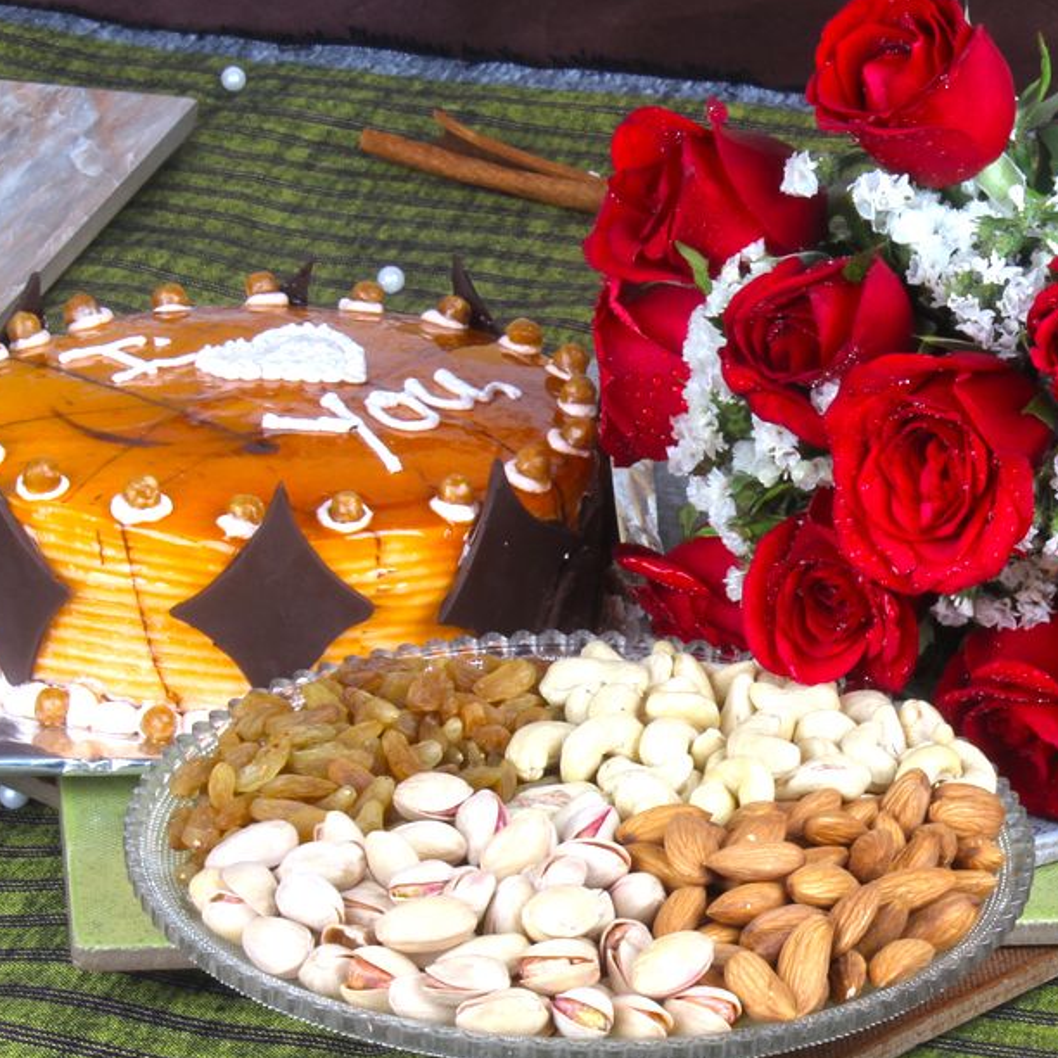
Estimate depth: the glass serving plate. 788 millimeters
What's the depth to the rose bouquet? 869 millimeters
In this picture, how far from the camera is the butterscotch cake at (215, 498)? 942 millimeters
In the actual world, the glass serving plate at (505, 1048) is how far from the spot at (362, 166)? 699 millimeters
Camera distance of the spot at (562, 905)? 803 millimeters
Tell me the distance between the rose bouquet at (979, 389) and the butterscotch cake at (215, 498). 201 millimeters
